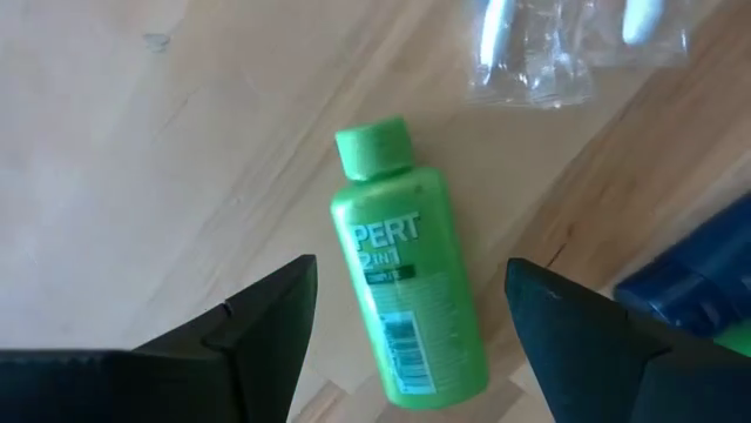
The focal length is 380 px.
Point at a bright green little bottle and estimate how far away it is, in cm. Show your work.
Position in the image: (404, 282)
Edges: (351, 278), (462, 252)
Span in pixels = sqrt((462 - 351)^2 + (278 - 252)^2) = 114 px
Real span ≈ 3.5 cm
Distance from the camera = focal length * real span / span in pixels = 380 * 3.5 / 114 = 11.7 cm
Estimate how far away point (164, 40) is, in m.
0.12
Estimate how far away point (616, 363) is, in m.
0.06
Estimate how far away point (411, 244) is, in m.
0.11
